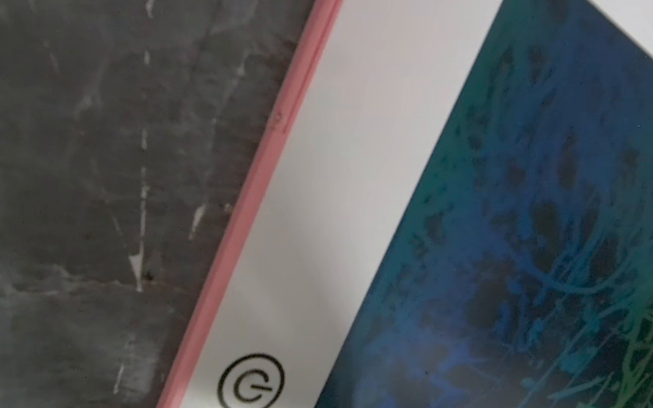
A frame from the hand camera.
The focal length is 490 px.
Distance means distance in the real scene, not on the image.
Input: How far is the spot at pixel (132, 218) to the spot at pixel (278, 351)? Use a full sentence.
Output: From the spot at pixel (132, 218) to the spot at pixel (278, 351) it is 3.5 cm.
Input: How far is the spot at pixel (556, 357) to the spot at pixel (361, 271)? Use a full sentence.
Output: From the spot at pixel (556, 357) to the spot at pixel (361, 271) it is 6.3 cm.
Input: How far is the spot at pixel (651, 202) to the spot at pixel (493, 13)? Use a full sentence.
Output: From the spot at pixel (651, 202) to the spot at pixel (493, 13) it is 6.3 cm.
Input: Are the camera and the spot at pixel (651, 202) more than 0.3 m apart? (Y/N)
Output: N
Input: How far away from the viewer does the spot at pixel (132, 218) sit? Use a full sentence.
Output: The camera sees the spot at pixel (132, 218) at a depth of 7.5 cm.
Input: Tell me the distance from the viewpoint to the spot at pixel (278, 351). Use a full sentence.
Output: Seen from the camera, the spot at pixel (278, 351) lies at a depth of 9.0 cm.
